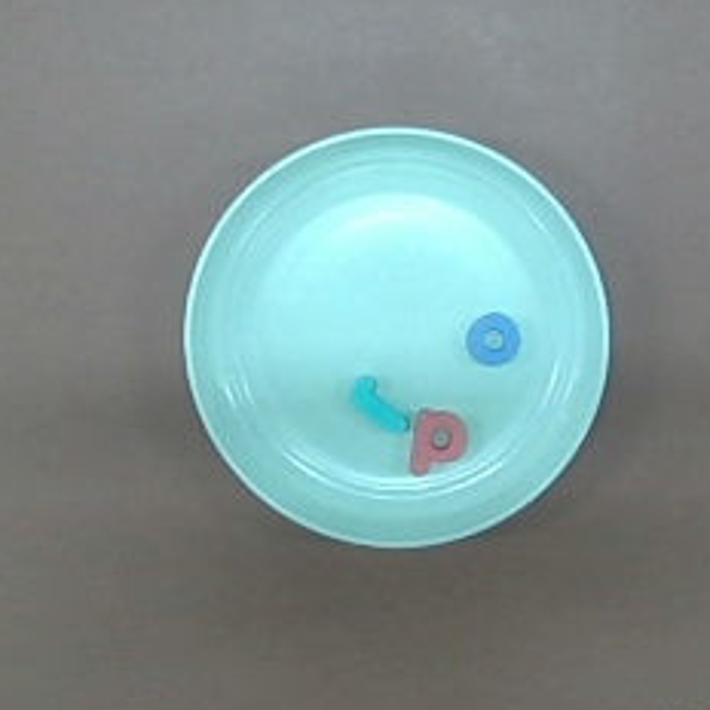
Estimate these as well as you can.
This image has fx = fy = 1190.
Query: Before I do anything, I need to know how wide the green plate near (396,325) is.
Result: 19.8 cm
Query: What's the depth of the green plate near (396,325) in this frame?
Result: 57.5 cm
